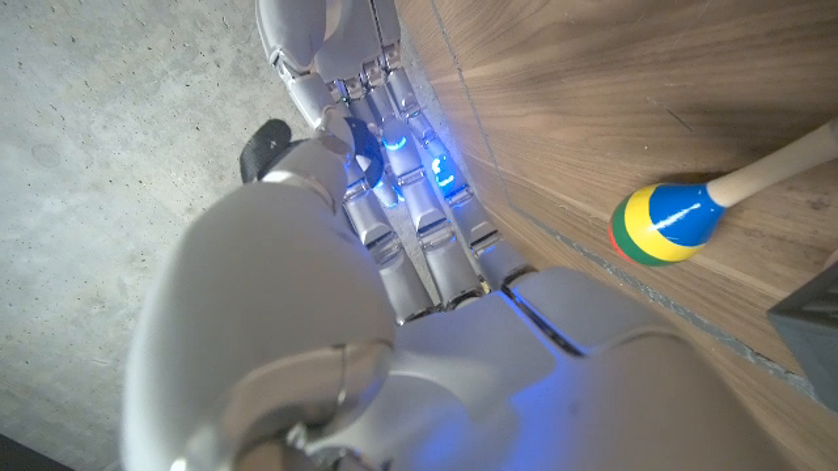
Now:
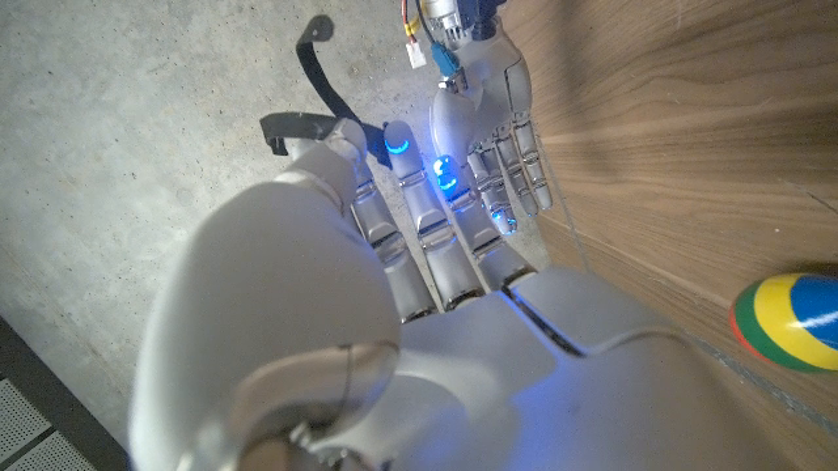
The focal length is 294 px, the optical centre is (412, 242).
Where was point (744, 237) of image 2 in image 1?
[623, 157]
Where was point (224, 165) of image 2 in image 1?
[95, 111]
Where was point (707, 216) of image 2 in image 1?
[597, 140]
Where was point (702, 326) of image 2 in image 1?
[594, 242]
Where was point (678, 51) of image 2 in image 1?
out of view
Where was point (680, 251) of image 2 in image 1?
[578, 177]
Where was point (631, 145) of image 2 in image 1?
[538, 74]
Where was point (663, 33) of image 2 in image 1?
out of view
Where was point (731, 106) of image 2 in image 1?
[614, 25]
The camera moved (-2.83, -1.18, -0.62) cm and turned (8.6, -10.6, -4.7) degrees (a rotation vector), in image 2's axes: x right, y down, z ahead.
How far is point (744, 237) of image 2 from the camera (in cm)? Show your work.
Match in image 1: (623, 157)
Lens distortion: small
With the camera's turn undone = (623, 157) rotated by (-8.6, 10.6, 4.7) degrees = (716, 215)
Parallax in x = 716 - 744 = -28 px
Pixels from centre = 716 - 412 = 304 px
Depth = (focal length · move right - pixels from centre · move ahead) / parallax = (294 · (-2.83) - 304 · (-0.62)) / (-28) = (-832.02 - (-188.48)) / (-28) = -643.54 / (-28) = 23.0 cm
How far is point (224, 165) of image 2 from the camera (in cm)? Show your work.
Match in image 1: (95, 111)
Lens distortion: small, but non-square pixels can throw off triangulation
Depth ≈ 76.8 cm
